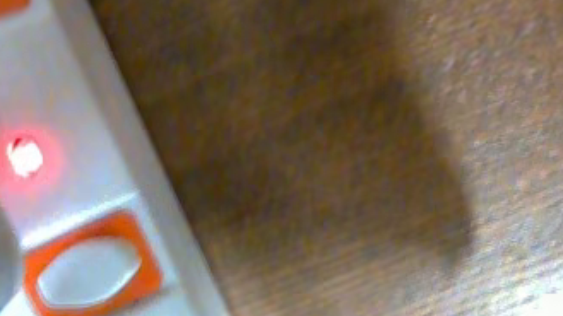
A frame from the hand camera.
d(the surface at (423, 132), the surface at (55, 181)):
7 centimeters
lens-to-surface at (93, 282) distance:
10 centimeters
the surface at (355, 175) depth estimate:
12 centimeters
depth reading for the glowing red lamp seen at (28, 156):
10 centimeters
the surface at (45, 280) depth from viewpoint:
10 centimeters
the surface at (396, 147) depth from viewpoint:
12 centimeters
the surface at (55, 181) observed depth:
10 centimeters
